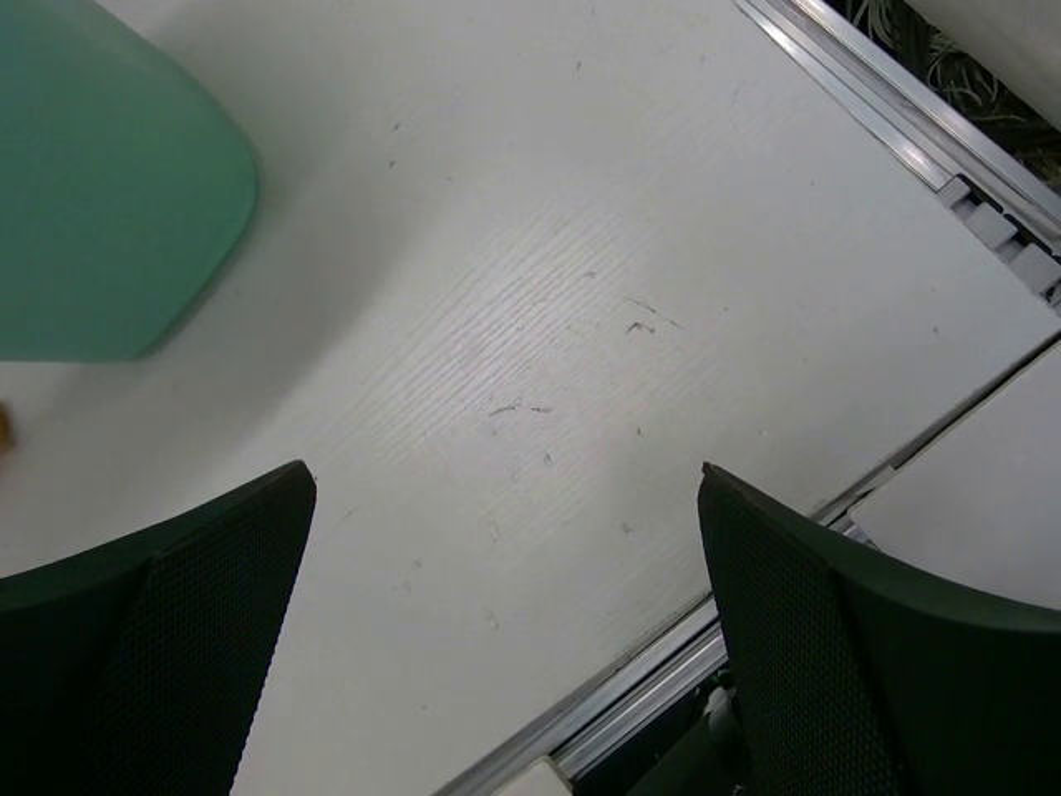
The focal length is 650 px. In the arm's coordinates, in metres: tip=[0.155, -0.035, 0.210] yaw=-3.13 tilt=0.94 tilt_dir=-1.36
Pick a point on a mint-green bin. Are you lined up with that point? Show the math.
Mint-green bin: at (126, 173)
Spot straight below the gripper: (620, 450)
Gap right in the picture ≈ -0.226 m
Gap up in the picture ≈ 0.134 m
Picture right, in the arm's axes = (cos(yaw), sin(yaw)) = (cos(-3.13), sin(-3.13)) = (-1.000, -0.012)
Picture up, in the arm's axes = (-sin(yaw), cos(yaw)) = (0.012, -1.000)
Move = gap right * picture right + gap up * picture up = -0.226 * (-1.000, -0.012) + 0.134 * (0.012, -1.000) = (0.228, -0.131) m
New position = tip + move = (0.155, -0.035) + (0.228, -0.131) = (0.383, -0.166) m
Length of the move = sqrt(0.228^2 + (-0.131)^2) = 0.263 m
Lined up (within 0.02 m)? 0.263 >= 0.02, so no
